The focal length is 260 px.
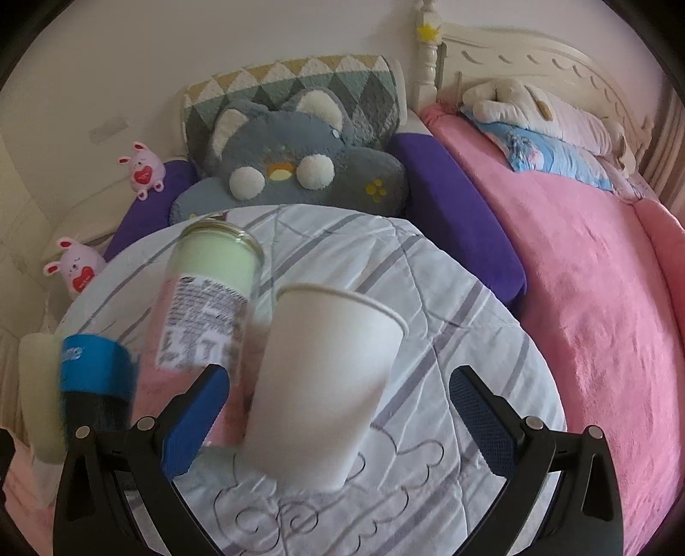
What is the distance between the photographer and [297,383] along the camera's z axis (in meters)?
0.11

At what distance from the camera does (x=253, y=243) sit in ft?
0.57

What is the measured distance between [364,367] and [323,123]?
2.208ft

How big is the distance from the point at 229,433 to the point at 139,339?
138 millimetres

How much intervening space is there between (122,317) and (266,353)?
0.18 meters

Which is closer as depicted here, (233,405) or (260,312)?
(233,405)

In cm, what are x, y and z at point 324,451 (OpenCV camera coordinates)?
(-0.5, 6.8, 9.9)

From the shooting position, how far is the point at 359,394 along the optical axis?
0.11 metres

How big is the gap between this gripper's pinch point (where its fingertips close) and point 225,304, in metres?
0.07

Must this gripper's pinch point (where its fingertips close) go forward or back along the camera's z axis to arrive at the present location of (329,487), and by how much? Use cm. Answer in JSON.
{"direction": "back", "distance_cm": 3.2}

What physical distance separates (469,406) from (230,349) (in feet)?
0.39

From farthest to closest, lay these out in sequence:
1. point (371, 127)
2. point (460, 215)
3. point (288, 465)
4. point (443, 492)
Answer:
point (371, 127), point (460, 215), point (443, 492), point (288, 465)

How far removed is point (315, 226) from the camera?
233 mm

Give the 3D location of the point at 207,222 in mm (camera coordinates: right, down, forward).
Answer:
(-85, -47, 155)

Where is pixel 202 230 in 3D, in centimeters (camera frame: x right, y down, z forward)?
(-8.6, -4.0, 15.1)

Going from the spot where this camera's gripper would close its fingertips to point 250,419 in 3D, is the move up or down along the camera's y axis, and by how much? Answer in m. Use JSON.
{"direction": "down", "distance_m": 0.024}

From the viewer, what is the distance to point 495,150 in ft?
1.98

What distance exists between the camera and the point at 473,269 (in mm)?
389

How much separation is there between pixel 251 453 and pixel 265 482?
0.04 meters

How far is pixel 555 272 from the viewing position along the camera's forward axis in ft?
1.24

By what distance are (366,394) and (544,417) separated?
143 millimetres

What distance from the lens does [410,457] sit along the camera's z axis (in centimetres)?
13.0

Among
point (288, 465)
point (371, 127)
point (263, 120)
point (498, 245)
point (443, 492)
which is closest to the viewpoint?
point (288, 465)

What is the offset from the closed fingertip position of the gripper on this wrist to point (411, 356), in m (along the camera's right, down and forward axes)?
(0.047, 0.005, 0.036)

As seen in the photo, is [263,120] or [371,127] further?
[371,127]

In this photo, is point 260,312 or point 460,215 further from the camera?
point 460,215

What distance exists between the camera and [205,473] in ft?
0.41
